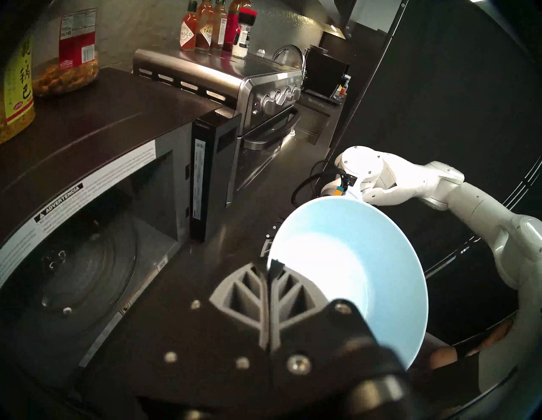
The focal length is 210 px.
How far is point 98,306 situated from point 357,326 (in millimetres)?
406

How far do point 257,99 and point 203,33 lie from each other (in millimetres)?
242

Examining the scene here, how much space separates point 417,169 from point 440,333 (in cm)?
170.2

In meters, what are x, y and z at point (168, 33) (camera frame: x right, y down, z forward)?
(-0.301, -0.521, 0.511)

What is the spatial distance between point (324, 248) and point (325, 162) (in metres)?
0.886

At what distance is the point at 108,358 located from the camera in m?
0.275

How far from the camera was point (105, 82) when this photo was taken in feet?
1.021

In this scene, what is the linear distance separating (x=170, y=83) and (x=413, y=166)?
554 mm

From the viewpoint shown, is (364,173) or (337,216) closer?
(337,216)

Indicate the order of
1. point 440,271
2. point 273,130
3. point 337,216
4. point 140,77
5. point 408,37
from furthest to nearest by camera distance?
point 440,271, point 408,37, point 273,130, point 140,77, point 337,216

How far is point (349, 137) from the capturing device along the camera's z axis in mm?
876

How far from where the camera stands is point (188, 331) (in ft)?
0.210

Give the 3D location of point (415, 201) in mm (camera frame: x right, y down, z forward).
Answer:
(702, -35, 927)

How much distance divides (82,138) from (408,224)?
1252mm

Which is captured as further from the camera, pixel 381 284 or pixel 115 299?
pixel 115 299

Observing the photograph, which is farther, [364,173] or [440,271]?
[440,271]

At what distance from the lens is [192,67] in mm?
367

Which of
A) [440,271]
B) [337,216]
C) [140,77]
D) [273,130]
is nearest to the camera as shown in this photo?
[337,216]

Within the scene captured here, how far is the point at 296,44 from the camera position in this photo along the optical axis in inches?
64.24

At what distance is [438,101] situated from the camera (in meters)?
0.641

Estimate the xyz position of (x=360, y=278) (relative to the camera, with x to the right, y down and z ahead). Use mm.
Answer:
(76, 58, 166)

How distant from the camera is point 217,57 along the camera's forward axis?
43.8 centimetres

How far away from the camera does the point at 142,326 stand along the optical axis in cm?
33.4
